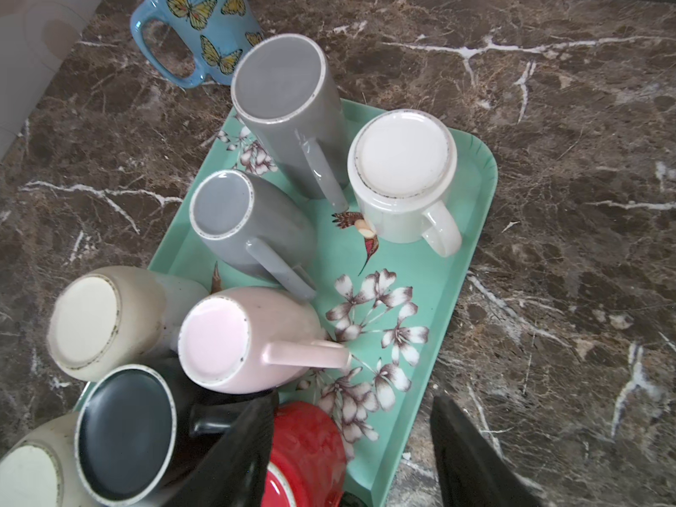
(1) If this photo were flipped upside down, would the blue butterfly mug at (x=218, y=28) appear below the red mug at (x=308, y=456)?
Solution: yes
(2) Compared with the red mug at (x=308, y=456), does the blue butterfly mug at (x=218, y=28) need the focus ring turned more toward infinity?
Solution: yes
